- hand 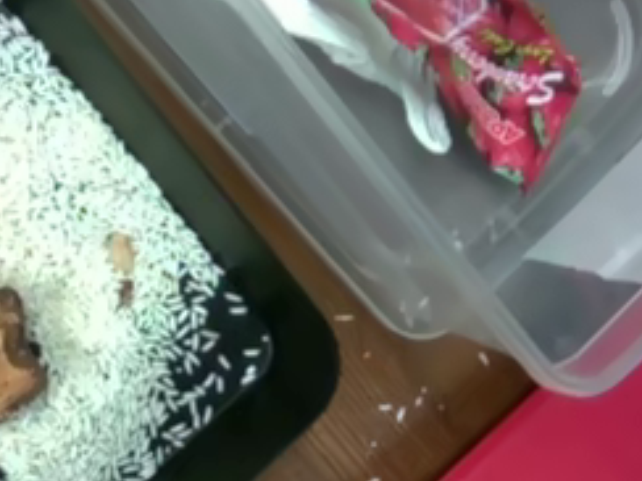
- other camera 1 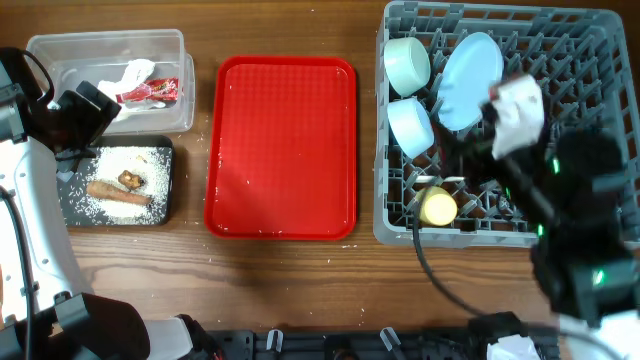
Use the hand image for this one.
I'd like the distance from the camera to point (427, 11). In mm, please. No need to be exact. 304mm.
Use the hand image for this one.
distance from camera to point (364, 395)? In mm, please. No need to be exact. 334mm.
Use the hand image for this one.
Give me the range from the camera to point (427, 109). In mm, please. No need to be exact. 320mm.
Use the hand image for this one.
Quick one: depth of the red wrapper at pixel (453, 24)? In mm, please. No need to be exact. 314mm.
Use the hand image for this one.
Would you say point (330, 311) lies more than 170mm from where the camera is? Yes.
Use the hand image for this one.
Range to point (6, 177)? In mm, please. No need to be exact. 278mm.
